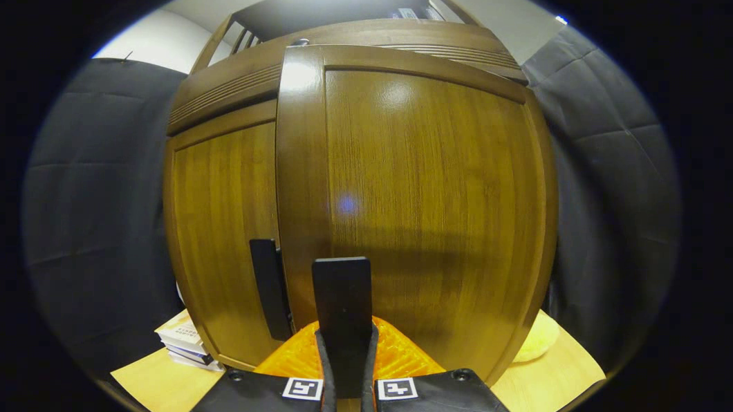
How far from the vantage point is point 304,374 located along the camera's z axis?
0.063 meters

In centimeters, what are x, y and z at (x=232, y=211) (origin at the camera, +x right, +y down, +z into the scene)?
(-16.2, 0.4, 23.5)

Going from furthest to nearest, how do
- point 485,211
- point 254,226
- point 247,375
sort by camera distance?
1. point 254,226
2. point 485,211
3. point 247,375

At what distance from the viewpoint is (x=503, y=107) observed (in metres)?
0.169

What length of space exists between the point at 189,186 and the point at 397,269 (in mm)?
303

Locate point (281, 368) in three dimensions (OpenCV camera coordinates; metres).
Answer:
(-0.035, 0.078, 0.065)

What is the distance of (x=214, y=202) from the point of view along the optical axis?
0.781 feet

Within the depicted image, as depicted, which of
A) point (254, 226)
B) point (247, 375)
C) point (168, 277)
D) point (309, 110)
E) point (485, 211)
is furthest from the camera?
point (168, 277)

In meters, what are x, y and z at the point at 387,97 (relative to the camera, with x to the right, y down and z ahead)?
(0.020, -0.108, 0.173)

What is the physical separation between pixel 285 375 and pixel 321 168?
15.2 cm

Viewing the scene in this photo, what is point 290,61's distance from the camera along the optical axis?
15.4 centimetres

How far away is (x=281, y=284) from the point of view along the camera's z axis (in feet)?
0.655

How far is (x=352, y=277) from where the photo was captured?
0.354ft

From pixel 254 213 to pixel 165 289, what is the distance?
105.2 cm

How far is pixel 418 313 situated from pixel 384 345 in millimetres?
120

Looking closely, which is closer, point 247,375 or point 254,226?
point 247,375

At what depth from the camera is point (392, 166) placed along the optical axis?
6.95 inches

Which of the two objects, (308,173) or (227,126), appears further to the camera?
(227,126)

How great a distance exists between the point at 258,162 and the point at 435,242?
8.24 inches

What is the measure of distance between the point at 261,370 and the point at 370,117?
0.205 metres

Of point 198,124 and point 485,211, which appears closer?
point 485,211

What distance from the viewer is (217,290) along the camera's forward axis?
0.244 meters

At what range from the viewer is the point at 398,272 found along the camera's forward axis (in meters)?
0.187
